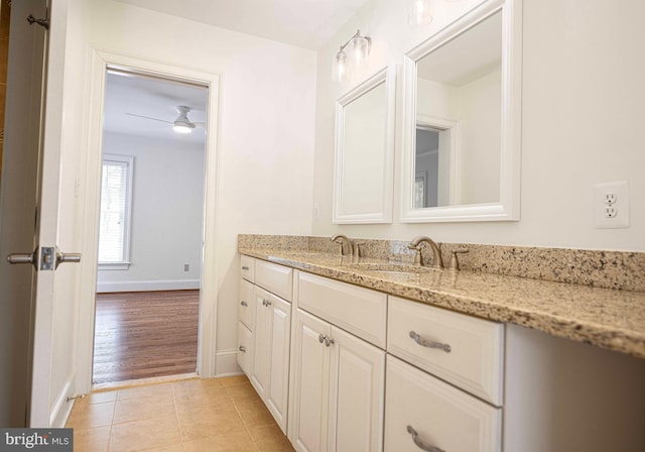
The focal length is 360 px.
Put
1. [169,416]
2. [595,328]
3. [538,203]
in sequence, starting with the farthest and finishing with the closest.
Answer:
1. [169,416]
2. [538,203]
3. [595,328]

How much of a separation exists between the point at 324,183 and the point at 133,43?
149 cm

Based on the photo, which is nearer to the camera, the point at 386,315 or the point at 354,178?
the point at 386,315

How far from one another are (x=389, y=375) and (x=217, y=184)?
1.87m

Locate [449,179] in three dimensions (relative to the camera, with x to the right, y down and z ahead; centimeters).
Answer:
(55, -20, 153)

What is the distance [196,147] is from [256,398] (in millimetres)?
4595

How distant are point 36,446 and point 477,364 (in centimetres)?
119

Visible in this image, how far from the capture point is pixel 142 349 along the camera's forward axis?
288cm

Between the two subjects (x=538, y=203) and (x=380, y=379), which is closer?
(x=380, y=379)

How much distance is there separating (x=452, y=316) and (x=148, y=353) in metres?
2.74

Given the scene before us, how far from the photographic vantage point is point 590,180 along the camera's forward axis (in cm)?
100

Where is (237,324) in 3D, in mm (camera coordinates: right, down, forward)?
(-589, 680, 2475)

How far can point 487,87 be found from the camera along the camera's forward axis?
135cm

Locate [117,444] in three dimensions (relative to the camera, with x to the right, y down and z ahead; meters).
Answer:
(-0.92, 0.98, 1.61)

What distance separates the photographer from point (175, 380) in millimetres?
2303

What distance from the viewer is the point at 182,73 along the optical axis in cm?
237

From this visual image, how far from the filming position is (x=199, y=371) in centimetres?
239

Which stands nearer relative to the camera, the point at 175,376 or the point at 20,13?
the point at 20,13

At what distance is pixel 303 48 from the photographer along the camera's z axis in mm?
2717

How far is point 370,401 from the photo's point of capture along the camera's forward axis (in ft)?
3.29

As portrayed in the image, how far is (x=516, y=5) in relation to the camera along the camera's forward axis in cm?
121

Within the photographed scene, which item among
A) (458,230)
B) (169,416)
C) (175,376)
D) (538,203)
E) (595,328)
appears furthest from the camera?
(175,376)

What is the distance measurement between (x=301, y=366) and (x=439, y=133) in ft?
3.77
